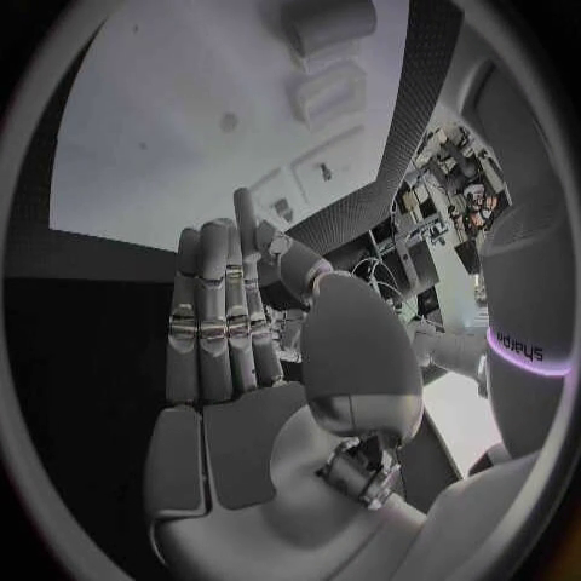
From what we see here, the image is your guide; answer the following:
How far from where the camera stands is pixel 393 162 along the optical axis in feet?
0.872

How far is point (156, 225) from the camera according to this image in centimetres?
17.2

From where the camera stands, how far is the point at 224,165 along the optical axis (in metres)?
0.154

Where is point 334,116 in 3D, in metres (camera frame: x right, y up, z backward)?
(0.057, 0.161, -0.144)

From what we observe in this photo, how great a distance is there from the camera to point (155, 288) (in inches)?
11.71

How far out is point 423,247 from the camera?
1.103 metres

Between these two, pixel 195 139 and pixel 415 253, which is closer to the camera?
pixel 195 139

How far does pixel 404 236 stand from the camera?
112.2 cm

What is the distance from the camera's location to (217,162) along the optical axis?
0.481 ft

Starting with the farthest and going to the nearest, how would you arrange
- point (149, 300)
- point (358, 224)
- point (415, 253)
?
point (415, 253) → point (358, 224) → point (149, 300)

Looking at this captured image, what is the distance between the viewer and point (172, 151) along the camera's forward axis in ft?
0.351

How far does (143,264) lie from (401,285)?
159.6 cm

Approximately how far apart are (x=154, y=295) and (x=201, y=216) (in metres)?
0.213

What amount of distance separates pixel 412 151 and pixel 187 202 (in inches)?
16.99

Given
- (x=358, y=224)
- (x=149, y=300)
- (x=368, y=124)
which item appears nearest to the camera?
(x=368, y=124)

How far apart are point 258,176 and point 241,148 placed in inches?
1.97

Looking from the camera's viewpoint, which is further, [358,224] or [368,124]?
[358,224]

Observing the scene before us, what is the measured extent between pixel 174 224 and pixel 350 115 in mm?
257

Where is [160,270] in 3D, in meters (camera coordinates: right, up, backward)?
(-0.253, 0.031, -0.270)

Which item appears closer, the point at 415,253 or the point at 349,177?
the point at 349,177

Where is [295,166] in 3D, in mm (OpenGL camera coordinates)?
(14, 138, -204)

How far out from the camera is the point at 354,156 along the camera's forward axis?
0.716 feet

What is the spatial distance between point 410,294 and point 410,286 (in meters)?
0.088
